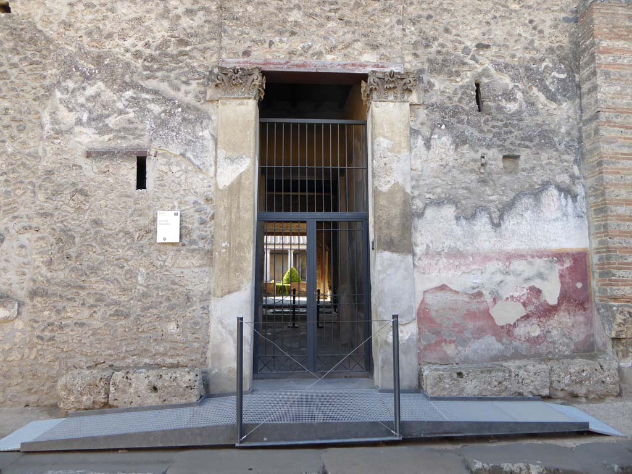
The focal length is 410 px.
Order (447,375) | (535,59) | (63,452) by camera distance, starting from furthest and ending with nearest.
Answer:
1. (535,59)
2. (447,375)
3. (63,452)

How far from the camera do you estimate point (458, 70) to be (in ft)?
18.2

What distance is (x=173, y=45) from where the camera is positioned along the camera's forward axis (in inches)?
209

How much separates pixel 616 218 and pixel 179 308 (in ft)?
18.3

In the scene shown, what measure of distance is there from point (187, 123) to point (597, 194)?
5360 millimetres

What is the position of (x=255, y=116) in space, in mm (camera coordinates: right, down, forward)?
(-789, -1582, 5379)

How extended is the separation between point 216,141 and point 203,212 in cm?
91

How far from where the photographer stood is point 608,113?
211 inches

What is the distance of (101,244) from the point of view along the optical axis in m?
4.99

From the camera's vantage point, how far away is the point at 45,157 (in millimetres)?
5070

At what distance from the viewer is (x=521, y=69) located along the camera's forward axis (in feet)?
18.4

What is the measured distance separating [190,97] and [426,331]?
421 cm

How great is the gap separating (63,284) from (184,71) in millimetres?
3020

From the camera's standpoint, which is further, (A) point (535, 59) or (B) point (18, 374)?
(A) point (535, 59)

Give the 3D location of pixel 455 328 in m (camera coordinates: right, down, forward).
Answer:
(1.75, 1.14, 5.13)

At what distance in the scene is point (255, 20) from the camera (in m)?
5.38

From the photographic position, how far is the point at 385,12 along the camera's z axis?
5.52 metres

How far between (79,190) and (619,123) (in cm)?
694

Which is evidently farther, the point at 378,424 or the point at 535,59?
the point at 535,59

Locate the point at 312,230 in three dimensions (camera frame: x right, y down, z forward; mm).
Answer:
(-47, -90, 5684)

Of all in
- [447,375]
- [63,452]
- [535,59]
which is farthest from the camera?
[535,59]

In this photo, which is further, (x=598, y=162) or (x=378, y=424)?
(x=598, y=162)

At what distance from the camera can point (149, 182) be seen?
16.8ft
